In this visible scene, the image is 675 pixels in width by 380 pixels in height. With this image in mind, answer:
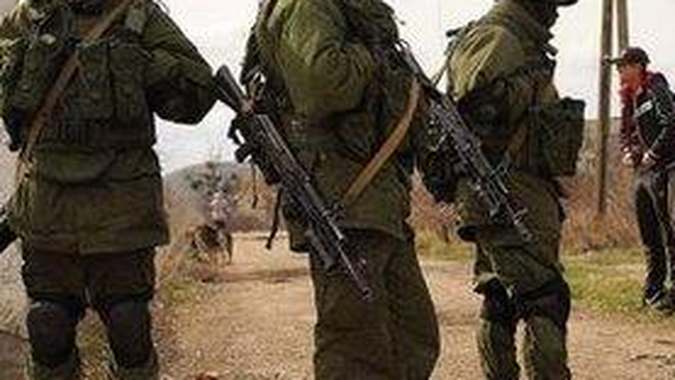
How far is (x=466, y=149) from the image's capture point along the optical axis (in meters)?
5.01

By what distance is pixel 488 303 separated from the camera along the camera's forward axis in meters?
5.37

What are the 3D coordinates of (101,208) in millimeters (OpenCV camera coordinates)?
(-756, 58, 4452)

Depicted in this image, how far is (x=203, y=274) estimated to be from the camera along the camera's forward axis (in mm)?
15079

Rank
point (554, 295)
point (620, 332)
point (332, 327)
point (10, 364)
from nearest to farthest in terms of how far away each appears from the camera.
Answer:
point (332, 327) → point (554, 295) → point (10, 364) → point (620, 332)

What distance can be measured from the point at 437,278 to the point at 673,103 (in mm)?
4810

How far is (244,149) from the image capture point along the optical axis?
4421 mm

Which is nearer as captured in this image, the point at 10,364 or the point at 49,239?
the point at 49,239

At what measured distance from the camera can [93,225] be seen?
4.44m

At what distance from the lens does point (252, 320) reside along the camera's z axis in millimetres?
10235

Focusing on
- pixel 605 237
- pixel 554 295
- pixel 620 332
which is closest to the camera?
pixel 554 295

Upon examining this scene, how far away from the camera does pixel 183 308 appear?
38.0 feet

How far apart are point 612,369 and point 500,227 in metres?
2.28

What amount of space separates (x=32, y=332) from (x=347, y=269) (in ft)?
3.59

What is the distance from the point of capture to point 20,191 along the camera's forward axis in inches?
181

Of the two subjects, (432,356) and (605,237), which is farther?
(605,237)

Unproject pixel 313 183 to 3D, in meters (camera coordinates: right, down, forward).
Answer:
(-0.08, -0.02, 4.37)

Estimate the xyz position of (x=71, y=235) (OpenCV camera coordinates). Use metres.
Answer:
(-0.85, 0.14, 4.45)

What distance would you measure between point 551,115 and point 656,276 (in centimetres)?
478

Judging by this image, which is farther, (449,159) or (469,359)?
(469,359)

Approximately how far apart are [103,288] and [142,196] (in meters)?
0.34

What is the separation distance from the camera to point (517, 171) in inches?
203

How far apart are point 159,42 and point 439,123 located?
110 cm
